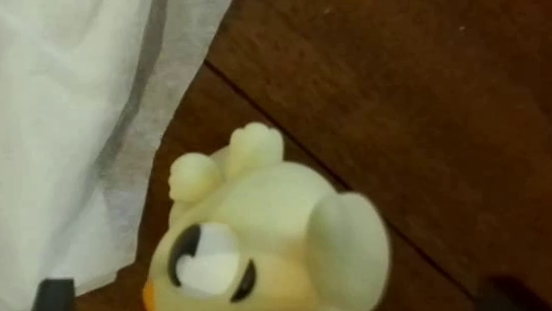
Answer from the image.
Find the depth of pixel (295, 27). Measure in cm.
24 cm.
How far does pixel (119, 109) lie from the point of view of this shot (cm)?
22 cm.
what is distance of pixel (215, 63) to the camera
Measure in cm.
24 cm.
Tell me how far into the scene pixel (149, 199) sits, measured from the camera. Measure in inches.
10 in.
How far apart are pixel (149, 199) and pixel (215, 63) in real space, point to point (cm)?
5 cm.
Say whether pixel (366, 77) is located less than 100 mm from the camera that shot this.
Nope.
